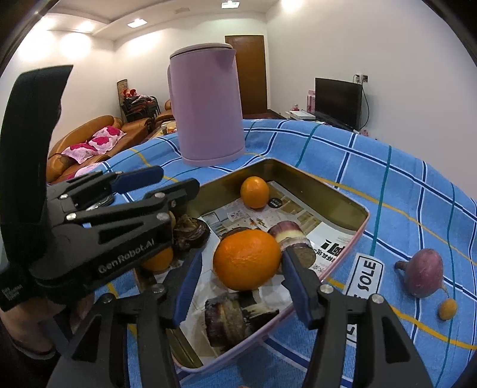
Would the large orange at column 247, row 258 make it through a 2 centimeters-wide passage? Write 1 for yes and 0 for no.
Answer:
0
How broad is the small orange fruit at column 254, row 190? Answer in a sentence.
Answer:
The width of the small orange fruit at column 254, row 190 is 3.4 centimeters.
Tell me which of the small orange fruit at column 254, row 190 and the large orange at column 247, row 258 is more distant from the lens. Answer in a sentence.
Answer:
Depth comparison of the small orange fruit at column 254, row 190 and the large orange at column 247, row 258: the farther is the small orange fruit.
